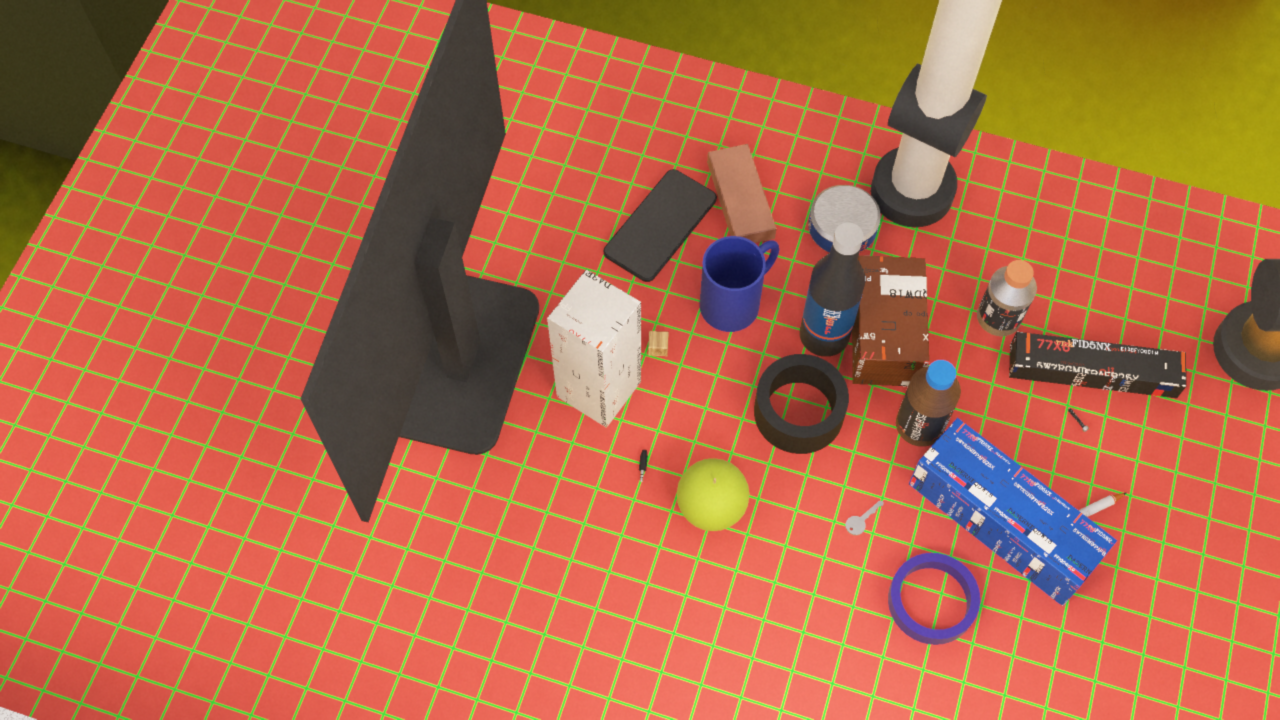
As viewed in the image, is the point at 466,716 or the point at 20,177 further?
the point at 20,177

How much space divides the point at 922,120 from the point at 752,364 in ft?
1.118

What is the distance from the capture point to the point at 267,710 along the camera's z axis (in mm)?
1576

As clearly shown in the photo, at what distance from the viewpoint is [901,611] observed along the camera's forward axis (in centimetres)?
159.8

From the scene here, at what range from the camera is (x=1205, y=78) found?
2833 mm

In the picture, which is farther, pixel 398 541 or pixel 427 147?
pixel 398 541

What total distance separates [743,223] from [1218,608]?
0.693m

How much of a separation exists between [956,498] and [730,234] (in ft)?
1.429

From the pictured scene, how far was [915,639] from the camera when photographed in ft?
5.269

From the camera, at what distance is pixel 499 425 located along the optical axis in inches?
67.25

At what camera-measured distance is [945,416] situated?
1.636m

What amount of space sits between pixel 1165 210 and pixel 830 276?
1.675 feet

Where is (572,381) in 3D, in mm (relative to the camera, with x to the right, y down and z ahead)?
(-75, 24, 1662)

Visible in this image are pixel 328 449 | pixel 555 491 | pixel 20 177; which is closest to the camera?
pixel 328 449

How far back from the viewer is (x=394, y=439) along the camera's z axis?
157.5 cm

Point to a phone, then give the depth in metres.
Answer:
[660,225], 1.827 metres

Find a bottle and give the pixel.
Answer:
(1007,299)

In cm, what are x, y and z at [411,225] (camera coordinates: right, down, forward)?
(-22.4, -13.2, 145.6)

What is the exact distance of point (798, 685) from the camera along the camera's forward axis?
158.7 cm
